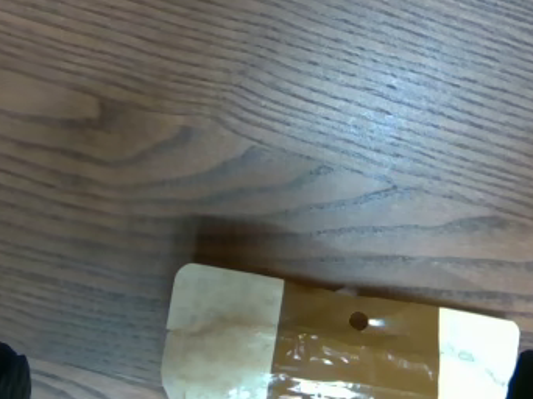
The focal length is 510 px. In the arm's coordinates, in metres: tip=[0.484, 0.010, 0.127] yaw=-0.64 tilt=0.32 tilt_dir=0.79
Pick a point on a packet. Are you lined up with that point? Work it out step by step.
Packet: pixel (324, 381)
Spot straight below the gripper: (247, 229)
Error right in the image ≈ 0.030 m
Error up in the image ≈ -0.052 m
Image right, in the arm's axes = (cos(yaw), sin(yaw)) = (cos(-0.64), sin(-0.64)) = (0.802, -0.597)
Image up, in the arm's axes = (-sin(yaw), cos(yaw)) = (0.597, 0.802)
Move = error right * image right + error up * image up = 0.030 * (0.802, -0.597) + (-0.052) * (0.597, 0.802) = (-0.007, -0.060) m
Target = tip + move = (0.484, 0.010) + (-0.007, -0.060) = (0.477, -0.050) m
Distance to move = sqrt((-0.007)^2 + (-0.060)^2) = 0.060 m
Lined up (within 0.02 m)? 0.060 >= 0.02, so no
